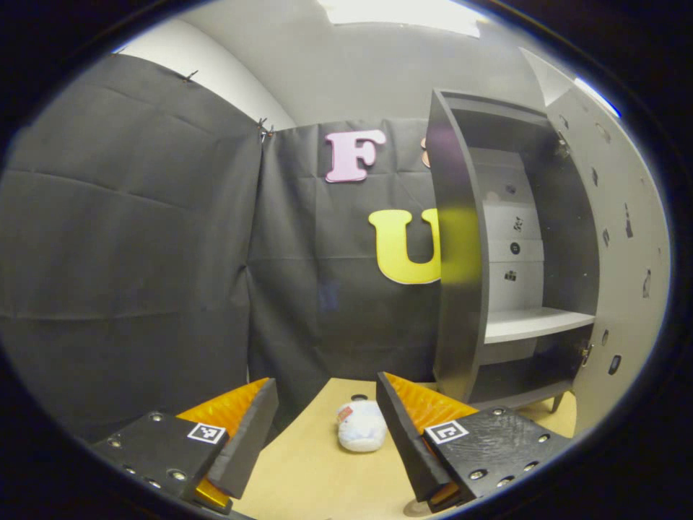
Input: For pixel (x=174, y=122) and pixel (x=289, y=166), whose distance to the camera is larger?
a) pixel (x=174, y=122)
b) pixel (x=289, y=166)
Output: b)
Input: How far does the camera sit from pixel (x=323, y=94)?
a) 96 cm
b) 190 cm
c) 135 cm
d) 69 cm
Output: b)
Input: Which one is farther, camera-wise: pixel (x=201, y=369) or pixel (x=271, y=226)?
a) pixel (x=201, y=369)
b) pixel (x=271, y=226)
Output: b)
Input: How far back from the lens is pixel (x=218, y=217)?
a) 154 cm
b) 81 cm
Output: b)
